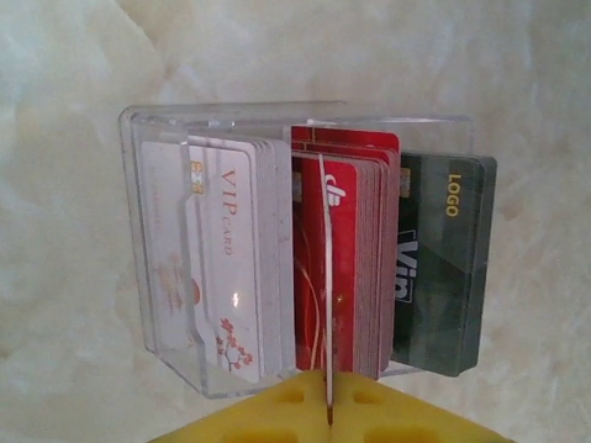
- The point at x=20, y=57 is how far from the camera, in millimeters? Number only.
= 174
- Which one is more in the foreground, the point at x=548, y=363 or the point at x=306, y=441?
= point at x=306, y=441
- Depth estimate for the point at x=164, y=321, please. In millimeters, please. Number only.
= 206
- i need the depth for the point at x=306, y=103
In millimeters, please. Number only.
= 213
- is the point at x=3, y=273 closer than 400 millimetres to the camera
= yes
